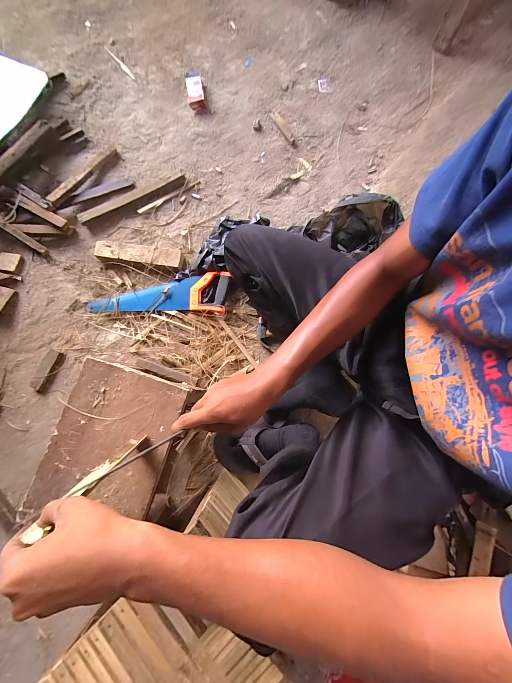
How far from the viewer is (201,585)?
0.711 ft

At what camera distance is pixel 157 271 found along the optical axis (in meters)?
0.808

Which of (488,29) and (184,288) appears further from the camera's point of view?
(488,29)

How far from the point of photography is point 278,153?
919 millimetres

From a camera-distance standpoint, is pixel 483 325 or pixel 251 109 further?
pixel 251 109

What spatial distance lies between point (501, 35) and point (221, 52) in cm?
99.7

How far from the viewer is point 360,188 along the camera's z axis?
0.898 meters

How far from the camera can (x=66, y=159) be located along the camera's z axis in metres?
0.906

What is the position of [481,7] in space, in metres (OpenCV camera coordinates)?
(0.758, -1.122, 0.914)

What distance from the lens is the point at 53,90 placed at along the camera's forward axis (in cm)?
91.2

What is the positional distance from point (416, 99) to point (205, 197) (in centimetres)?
82.5

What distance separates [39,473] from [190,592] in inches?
18.22

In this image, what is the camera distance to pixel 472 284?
276mm

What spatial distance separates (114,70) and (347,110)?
84.5 cm

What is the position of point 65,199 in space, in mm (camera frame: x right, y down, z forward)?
(-602, -450, 845)

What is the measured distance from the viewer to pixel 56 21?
1028 millimetres

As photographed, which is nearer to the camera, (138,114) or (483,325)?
(483,325)

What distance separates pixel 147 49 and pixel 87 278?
34.91 inches

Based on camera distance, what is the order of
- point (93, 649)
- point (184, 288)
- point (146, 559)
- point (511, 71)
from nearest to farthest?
point (146, 559), point (93, 649), point (184, 288), point (511, 71)

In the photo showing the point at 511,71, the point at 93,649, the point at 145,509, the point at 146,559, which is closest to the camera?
the point at 146,559

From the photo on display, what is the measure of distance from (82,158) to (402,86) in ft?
3.729

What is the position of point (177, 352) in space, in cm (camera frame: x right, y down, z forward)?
(-22.0, 3.2, 75.1)

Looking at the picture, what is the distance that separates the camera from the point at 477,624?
0.630ft
